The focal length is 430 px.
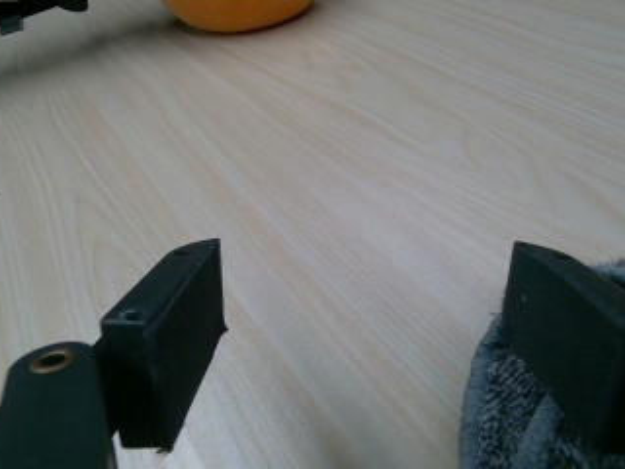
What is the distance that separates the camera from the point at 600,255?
6.31 inches

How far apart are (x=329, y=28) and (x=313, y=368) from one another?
0.899 ft

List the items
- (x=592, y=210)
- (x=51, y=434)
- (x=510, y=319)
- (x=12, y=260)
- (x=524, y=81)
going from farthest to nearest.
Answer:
(x=524, y=81) → (x=12, y=260) → (x=592, y=210) → (x=510, y=319) → (x=51, y=434)

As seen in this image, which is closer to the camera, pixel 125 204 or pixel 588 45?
pixel 125 204

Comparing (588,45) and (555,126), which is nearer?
(555,126)

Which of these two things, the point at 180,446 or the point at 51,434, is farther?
the point at 180,446

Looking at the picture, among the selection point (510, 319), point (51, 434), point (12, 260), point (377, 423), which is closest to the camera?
point (51, 434)

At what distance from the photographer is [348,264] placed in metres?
0.176

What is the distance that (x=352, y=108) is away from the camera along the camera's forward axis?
0.823 feet

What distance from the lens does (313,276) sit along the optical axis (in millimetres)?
175

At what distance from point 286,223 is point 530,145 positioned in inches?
4.96

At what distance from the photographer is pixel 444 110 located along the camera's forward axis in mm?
236

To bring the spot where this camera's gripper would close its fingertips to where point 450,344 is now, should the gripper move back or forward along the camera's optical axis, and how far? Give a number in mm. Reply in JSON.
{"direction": "forward", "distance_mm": 34}

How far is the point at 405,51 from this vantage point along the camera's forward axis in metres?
0.285

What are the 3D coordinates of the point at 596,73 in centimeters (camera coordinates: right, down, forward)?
(16.2, -9.2, 23.7)

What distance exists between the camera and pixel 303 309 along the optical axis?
16.6 cm

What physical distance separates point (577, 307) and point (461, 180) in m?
0.133

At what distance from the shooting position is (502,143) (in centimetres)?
21.1

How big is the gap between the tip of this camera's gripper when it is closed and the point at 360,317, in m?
0.053

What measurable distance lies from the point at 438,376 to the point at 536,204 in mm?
92

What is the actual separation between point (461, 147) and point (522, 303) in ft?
0.458

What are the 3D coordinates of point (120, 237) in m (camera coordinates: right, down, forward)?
(-0.094, 0.001, 0.208)

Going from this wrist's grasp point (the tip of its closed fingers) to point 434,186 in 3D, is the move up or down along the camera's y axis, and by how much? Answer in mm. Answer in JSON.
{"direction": "up", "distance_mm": 31}

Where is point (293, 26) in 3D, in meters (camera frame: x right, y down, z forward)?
(-0.015, -0.167, 0.341)

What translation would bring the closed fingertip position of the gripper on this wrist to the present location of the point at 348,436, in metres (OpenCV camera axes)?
(0.000, 0.055, 0.020)

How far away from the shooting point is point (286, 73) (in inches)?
11.48

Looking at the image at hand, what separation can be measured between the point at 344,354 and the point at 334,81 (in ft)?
0.617
